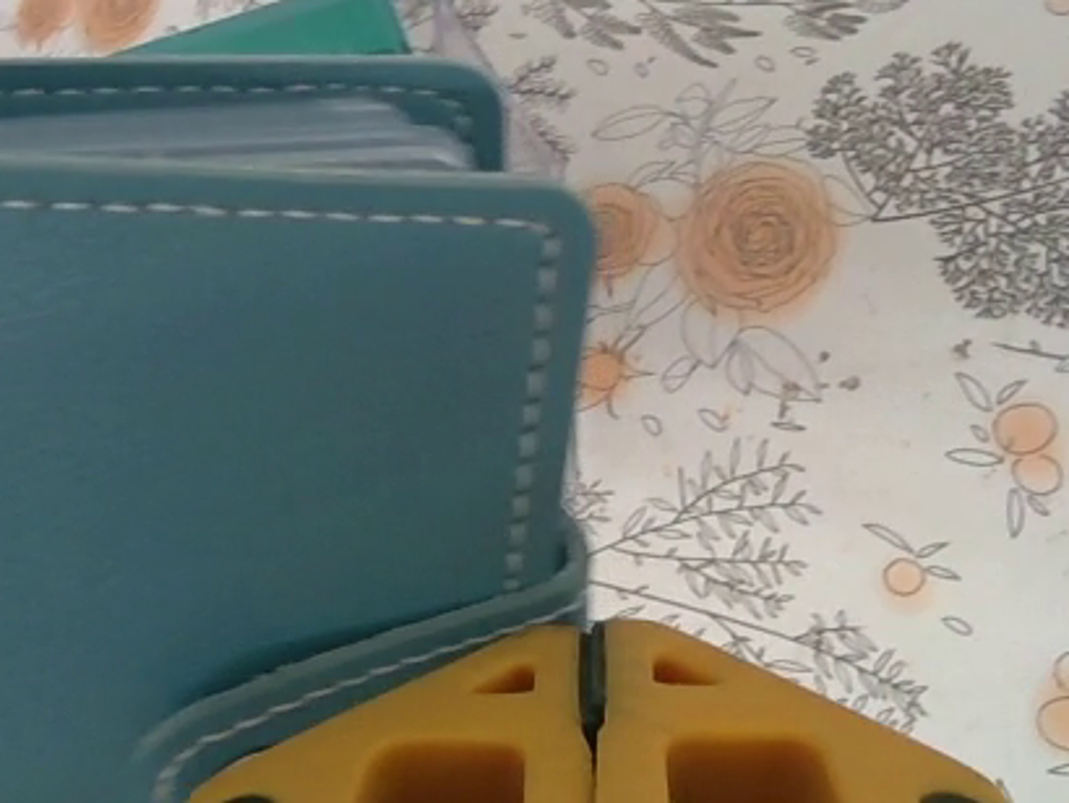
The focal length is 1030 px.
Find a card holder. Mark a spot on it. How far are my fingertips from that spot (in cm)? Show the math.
Where the fingertips would meet: at (595, 680), depth: about 9.4 cm
Card holder: at (155, 452), depth: about 7.3 cm
Forward = object depth - fingertip depth = 7.3 - 9.4 = -2.1 cm
Right of the fingertips: about -3.2 cm
Down from the fingertips: about -2.4 cm
Straight-line distance = sqrt(forward^2 + right^2 + down^2) = sqrt((-2.1)^2 + (-3.2)^2 + (-2.4)^2) = 4.5 cm
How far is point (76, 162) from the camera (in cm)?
6.6
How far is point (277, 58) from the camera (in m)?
0.08
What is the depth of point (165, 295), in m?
0.07
